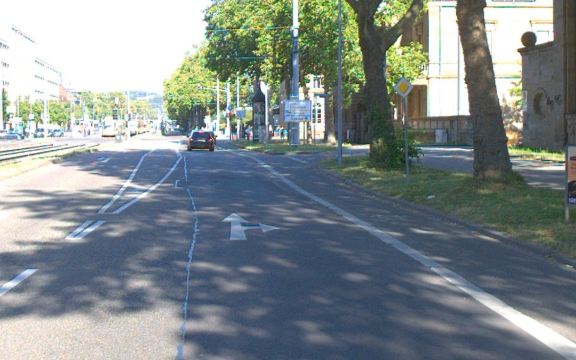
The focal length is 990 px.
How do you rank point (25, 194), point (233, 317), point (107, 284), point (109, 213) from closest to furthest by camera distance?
point (233, 317), point (107, 284), point (109, 213), point (25, 194)

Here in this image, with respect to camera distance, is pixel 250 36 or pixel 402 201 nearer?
pixel 402 201

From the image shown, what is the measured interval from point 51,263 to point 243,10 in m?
55.6

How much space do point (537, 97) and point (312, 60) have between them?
107 feet

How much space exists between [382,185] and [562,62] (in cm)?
1679

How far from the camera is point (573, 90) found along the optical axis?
1645 inches

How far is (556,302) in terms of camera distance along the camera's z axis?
9.75 metres

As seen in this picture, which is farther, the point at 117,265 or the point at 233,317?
the point at 117,265

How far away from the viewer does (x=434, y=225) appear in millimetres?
18107

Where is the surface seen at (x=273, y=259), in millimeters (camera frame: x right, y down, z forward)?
(-176, 930, 12313)

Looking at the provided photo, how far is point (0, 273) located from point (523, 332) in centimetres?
557

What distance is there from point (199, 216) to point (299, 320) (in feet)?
33.4

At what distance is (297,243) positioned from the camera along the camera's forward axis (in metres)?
14.1

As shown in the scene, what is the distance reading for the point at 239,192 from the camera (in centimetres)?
2614

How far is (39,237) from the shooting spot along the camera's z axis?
14114 millimetres

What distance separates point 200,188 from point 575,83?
20921 millimetres

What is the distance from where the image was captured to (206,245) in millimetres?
13747

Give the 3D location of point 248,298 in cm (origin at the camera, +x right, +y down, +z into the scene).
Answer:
(-37, 105, 936)

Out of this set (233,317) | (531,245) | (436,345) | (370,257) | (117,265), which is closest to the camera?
(436,345)

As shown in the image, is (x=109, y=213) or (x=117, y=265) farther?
(x=109, y=213)

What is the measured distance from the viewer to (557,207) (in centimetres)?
1821

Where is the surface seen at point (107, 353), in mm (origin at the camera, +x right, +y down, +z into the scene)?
(-1257, 1151, 6947)

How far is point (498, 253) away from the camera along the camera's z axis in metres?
13.8
